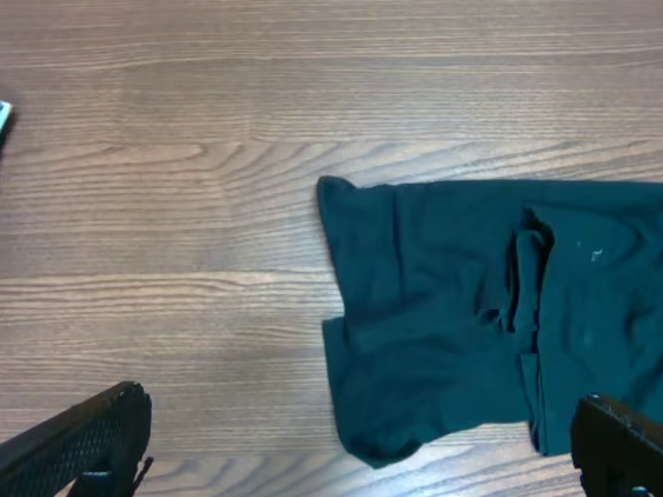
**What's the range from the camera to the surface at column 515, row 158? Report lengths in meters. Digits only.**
0.430

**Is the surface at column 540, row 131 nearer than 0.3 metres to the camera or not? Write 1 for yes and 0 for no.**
0

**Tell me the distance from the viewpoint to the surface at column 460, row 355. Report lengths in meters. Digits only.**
0.395

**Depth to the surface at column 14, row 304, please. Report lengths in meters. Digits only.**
0.416

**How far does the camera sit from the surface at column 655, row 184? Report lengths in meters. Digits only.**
0.420

